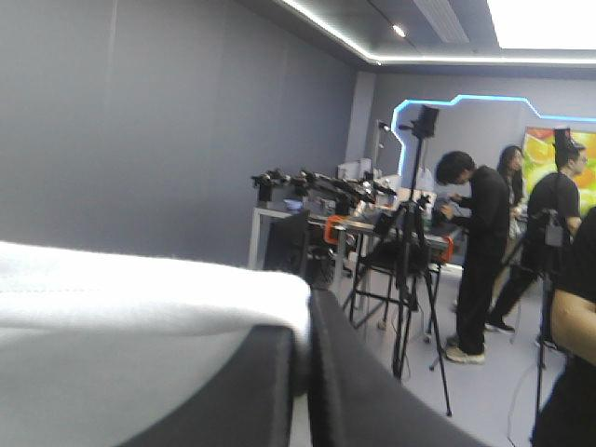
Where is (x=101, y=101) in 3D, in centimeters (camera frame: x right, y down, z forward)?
(-111.7, -57.0, 263.5)

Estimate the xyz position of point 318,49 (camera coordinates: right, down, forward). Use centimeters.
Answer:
(20.0, -148.6, 449.9)

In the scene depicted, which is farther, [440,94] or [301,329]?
[440,94]

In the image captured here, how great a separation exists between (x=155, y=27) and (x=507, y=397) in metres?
3.221

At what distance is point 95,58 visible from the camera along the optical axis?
2555 millimetres

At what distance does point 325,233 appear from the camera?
3.062 metres

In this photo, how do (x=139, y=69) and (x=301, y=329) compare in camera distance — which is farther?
(x=139, y=69)

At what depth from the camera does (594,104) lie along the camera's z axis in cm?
451.0

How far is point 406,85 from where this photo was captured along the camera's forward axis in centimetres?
523.4

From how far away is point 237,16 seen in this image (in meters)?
3.444

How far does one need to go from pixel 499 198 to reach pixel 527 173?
78.82 inches

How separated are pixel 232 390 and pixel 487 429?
3068 mm

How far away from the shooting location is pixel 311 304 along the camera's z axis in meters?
0.108

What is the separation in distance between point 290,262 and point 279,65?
2.080 metres

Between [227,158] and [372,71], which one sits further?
[372,71]

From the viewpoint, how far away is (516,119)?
479.9 cm

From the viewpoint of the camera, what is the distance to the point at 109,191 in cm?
280.7
